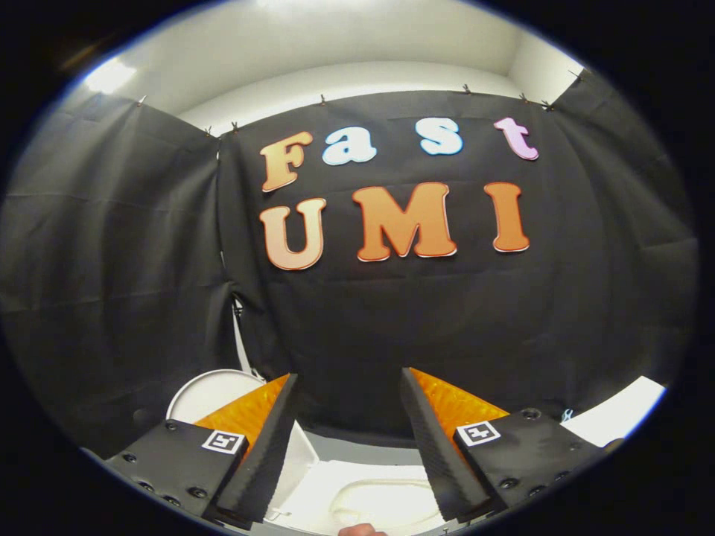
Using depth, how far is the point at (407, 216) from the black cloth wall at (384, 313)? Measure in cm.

About 46.6 centimetres, straight-line.

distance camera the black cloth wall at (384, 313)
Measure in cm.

Roughly 98.7 centimetres.

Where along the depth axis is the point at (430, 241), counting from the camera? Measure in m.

Somewhere near 0.923 metres.

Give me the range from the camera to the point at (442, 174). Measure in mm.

Approximately 924 millimetres.

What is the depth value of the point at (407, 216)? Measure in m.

Somewhere near 0.948 metres.

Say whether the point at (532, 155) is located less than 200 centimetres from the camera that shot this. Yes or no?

yes

